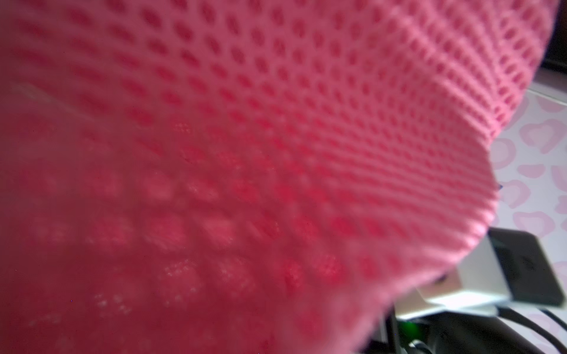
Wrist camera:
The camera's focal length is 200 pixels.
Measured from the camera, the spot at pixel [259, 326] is 0.07 m away.
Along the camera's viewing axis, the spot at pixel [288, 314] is 0.07 m out.
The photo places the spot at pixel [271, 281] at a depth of 0.07 m.
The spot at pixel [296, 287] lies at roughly 0.07 m from the camera.
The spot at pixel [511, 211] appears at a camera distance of 0.48 m.
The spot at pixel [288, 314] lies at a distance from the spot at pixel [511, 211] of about 0.70 m.
